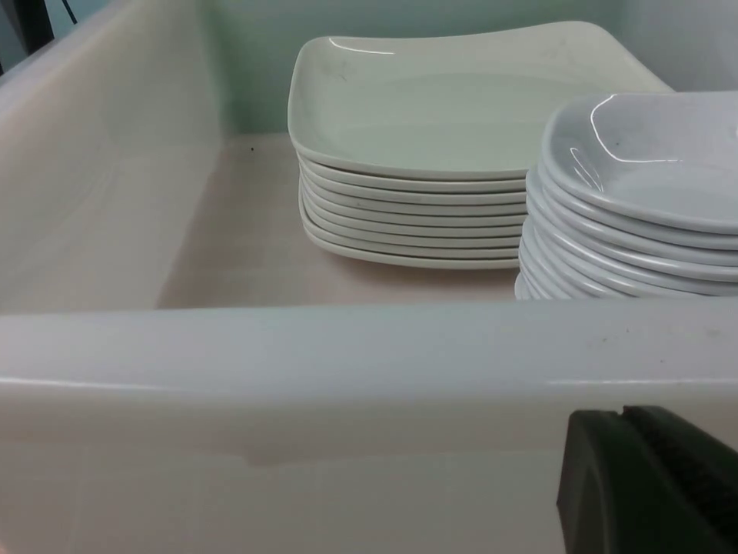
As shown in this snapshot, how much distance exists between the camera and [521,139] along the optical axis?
18.34 inches

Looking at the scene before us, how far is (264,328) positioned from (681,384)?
0.251 feet

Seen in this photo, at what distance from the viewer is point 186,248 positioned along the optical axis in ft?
1.52

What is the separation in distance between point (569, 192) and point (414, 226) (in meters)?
0.13

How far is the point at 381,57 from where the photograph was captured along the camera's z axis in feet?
1.78

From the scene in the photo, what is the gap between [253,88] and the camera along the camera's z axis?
0.59m

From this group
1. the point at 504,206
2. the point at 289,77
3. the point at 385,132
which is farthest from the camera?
the point at 289,77

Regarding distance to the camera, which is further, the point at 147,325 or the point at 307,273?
the point at 307,273

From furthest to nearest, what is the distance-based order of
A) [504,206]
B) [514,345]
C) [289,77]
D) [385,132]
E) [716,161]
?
[289,77] → [385,132] → [504,206] → [716,161] → [514,345]

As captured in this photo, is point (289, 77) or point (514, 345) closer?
point (514, 345)

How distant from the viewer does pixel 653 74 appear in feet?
1.58

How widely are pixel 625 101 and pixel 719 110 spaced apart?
4.3cm

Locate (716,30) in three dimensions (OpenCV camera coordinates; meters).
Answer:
(0.218, -0.155, 0.444)

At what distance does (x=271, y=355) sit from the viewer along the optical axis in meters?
0.13

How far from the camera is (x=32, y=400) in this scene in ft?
0.43

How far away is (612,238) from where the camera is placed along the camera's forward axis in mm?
248

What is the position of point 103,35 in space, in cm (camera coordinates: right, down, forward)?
(-13.8, -12.6, 36.1)

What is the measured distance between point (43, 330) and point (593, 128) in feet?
0.79

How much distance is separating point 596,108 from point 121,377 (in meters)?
0.25

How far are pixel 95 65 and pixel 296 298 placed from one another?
163 mm

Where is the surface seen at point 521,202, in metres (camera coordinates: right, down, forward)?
(0.082, -0.040, 0.378)

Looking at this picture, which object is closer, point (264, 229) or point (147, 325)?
point (147, 325)

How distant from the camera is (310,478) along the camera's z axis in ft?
0.48
